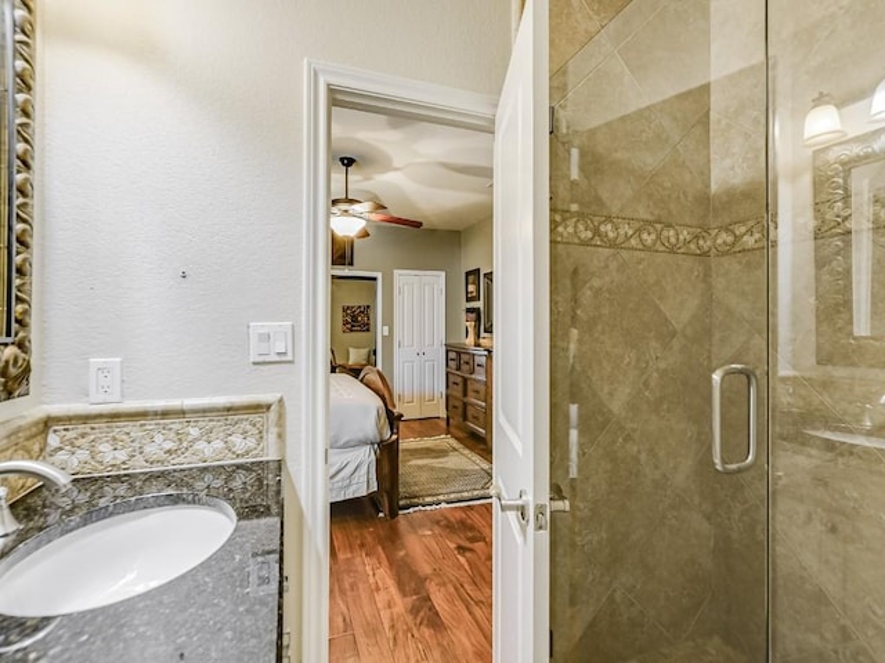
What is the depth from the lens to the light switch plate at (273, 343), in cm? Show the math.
Opposite edges: (248, 342), (293, 342)
Physical span across the view ~ 13.1 cm
Apparent span = 293 - 248 = 45 px
Focal length ~ 430 px
Depth = focal length * physical span / apparent span = 430 * 13.1 / 45 = 125.2 cm
